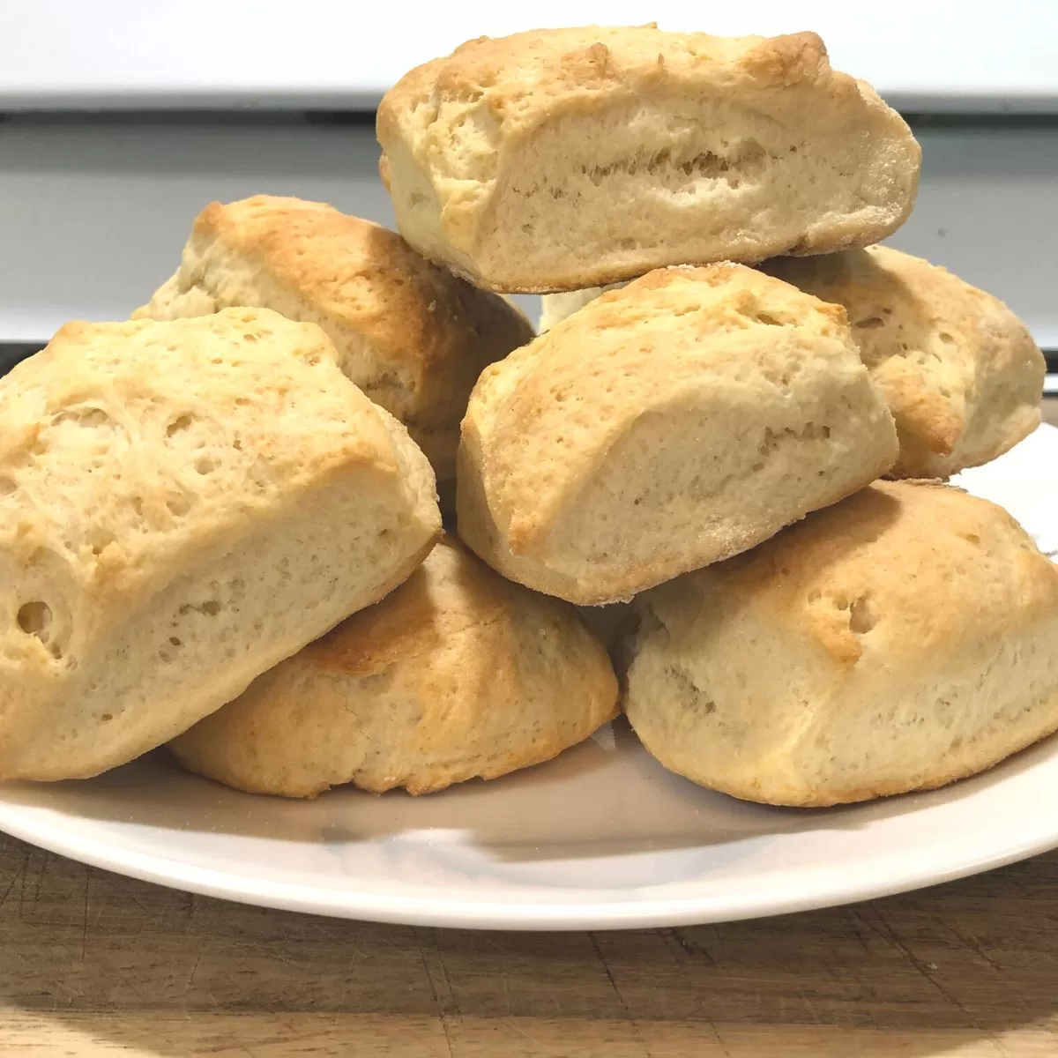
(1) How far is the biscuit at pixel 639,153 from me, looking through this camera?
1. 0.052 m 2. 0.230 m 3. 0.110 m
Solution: 2
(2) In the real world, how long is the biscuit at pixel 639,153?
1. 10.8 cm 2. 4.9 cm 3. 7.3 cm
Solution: 3
